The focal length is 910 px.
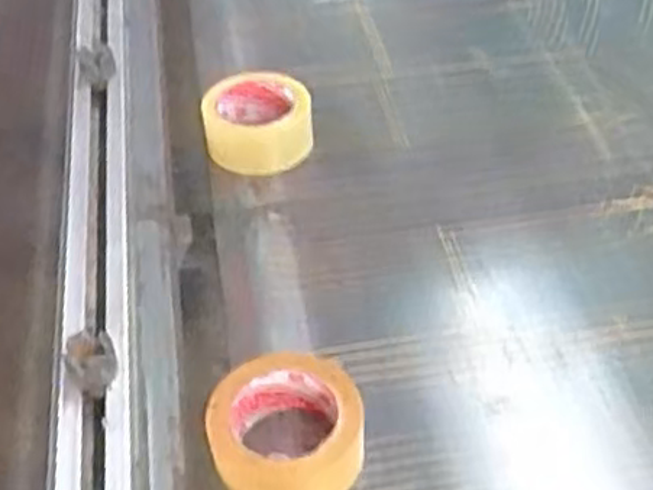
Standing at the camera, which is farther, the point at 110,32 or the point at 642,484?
the point at 110,32

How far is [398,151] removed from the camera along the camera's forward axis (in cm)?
90.5

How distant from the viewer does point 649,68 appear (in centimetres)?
92.2

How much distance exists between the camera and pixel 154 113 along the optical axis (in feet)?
3.379

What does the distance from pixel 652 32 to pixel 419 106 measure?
263 mm

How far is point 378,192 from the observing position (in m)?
0.864

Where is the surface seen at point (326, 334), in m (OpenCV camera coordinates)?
(0.000, 0.074, 0.747)

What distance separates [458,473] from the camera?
2.117 feet

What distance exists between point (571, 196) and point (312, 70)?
31.9cm

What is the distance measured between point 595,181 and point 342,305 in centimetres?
27.3

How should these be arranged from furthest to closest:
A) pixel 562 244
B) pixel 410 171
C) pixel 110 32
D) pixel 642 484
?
pixel 110 32 > pixel 410 171 > pixel 562 244 > pixel 642 484

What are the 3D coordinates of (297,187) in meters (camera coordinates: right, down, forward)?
(-0.027, -0.054, 0.869)

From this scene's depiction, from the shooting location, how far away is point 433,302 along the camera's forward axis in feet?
2.452

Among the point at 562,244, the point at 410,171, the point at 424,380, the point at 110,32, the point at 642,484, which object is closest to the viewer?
the point at 642,484

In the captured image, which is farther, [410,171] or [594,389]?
[410,171]

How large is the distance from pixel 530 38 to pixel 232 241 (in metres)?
0.415

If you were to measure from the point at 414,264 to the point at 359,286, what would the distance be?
5.5 centimetres

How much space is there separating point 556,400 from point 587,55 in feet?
1.402

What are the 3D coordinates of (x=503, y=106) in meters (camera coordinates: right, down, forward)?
(0.179, -0.140, 0.920)

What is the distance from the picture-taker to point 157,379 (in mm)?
730

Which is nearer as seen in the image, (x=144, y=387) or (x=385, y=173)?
(x=144, y=387)

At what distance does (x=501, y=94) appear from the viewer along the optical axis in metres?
0.931

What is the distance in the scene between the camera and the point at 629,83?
3.005 feet
